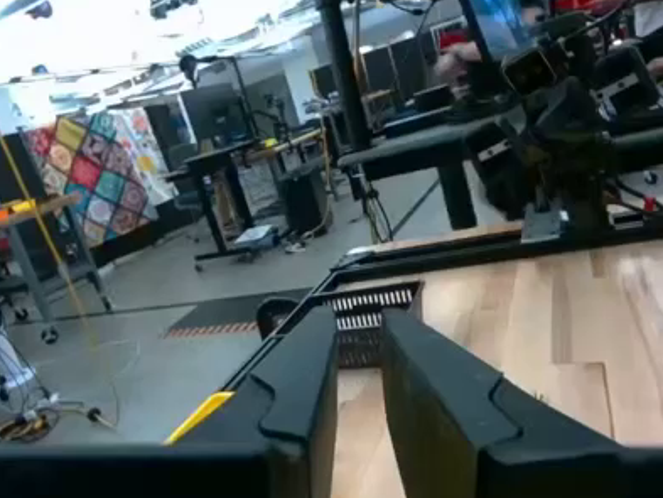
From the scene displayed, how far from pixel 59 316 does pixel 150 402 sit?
2.34 m

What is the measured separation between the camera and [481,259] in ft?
2.56

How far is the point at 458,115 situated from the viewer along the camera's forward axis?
1193 mm

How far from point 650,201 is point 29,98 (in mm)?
6026

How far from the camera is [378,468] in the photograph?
1.407ft

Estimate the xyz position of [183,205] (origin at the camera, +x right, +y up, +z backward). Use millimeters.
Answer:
(-1621, 478, -5882)

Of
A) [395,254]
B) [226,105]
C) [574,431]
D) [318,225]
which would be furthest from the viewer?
[318,225]

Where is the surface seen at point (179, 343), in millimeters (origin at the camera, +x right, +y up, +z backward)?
(-919, -569, -3273)

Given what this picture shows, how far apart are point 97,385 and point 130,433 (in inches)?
29.90

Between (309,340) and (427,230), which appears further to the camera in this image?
(427,230)

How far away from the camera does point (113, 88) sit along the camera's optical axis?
18.982 ft

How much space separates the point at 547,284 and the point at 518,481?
646 mm

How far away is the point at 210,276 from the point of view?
4515 mm

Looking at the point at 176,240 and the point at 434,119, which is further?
the point at 176,240

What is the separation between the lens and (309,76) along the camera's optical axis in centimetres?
553.4

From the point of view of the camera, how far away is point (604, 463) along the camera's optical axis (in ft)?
0.14

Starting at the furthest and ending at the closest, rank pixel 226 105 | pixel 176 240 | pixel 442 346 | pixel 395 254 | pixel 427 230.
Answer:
pixel 176 240, pixel 226 105, pixel 427 230, pixel 395 254, pixel 442 346

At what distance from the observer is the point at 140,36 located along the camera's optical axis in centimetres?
549.0

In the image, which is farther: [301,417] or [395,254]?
[395,254]

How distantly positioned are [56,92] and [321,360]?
6426mm

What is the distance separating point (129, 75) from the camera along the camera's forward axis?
5704 millimetres

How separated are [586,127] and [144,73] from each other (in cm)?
589.7

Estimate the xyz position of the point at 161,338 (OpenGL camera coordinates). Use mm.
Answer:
(-1085, -567, -3439)
